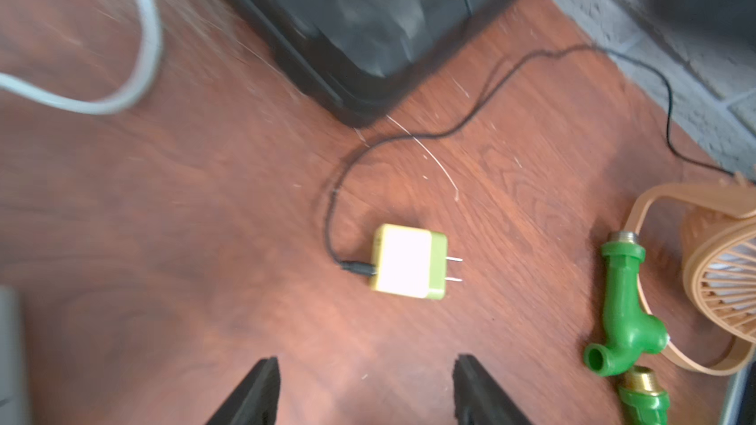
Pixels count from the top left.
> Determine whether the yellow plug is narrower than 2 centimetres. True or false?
false
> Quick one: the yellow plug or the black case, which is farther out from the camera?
yellow plug
